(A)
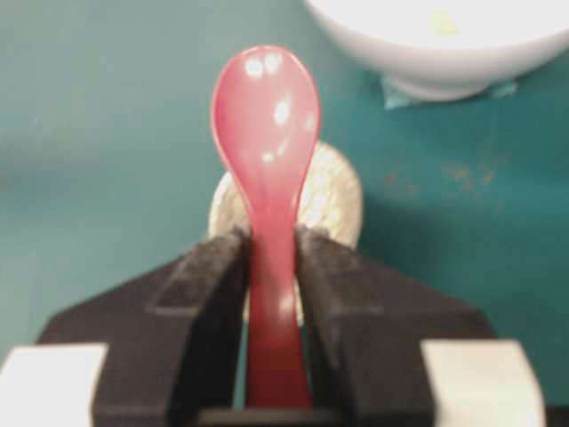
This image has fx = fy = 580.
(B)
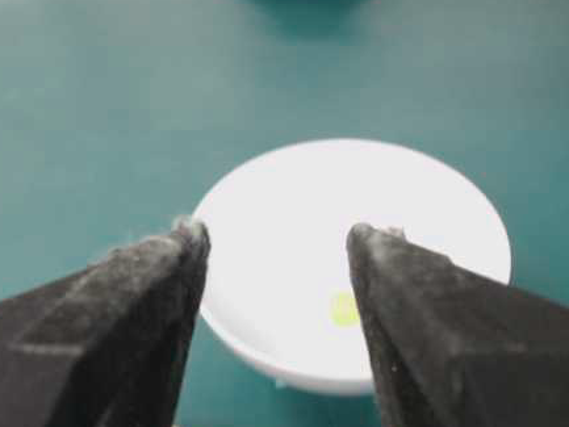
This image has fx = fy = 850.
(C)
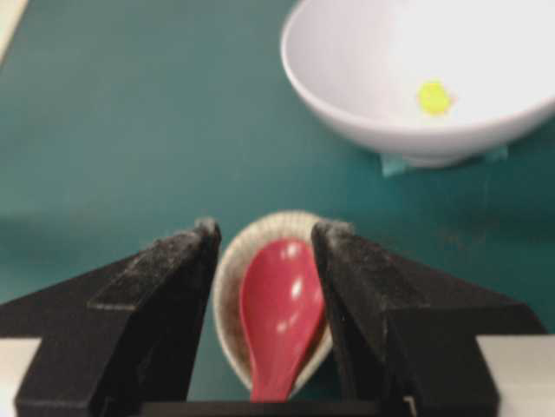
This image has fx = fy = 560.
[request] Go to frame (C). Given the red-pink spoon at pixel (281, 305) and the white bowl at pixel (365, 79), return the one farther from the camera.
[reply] The white bowl, by depth.
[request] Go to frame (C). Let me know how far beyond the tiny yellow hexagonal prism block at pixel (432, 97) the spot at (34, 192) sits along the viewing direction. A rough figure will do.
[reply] Around 63 millimeters, I think.
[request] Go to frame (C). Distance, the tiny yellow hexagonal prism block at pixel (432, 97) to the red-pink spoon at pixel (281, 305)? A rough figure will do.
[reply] About 148 millimeters.
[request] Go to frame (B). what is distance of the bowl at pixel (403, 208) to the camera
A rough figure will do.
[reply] It's roughly 458 millimeters from the lens.
